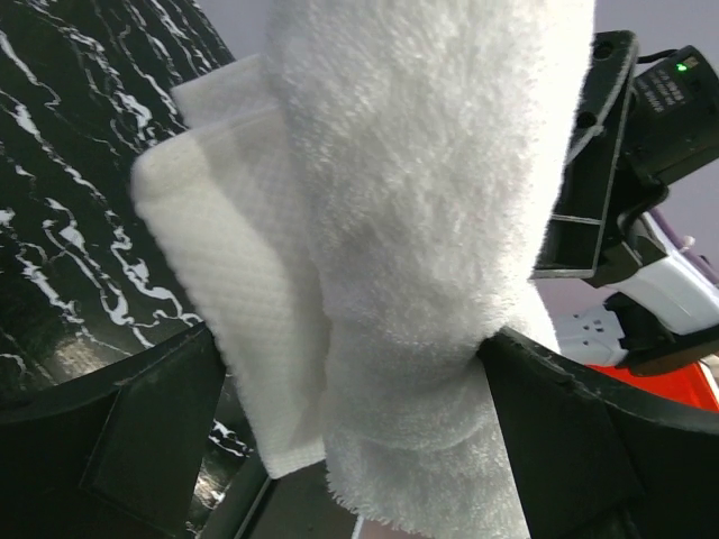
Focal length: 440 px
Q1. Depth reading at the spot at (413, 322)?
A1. approximately 0.125 meters

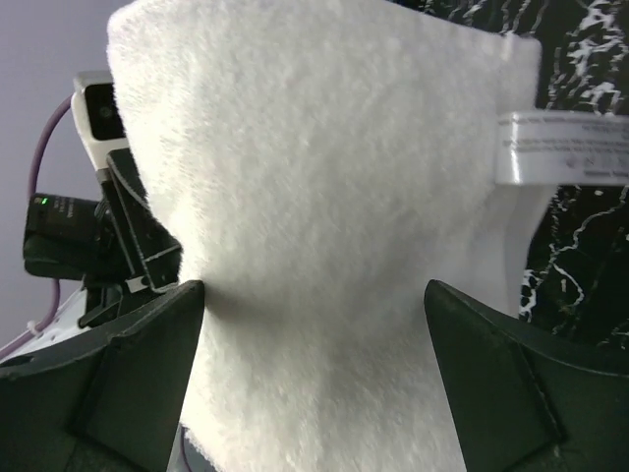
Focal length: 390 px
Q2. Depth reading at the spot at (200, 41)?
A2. approximately 0.126 meters

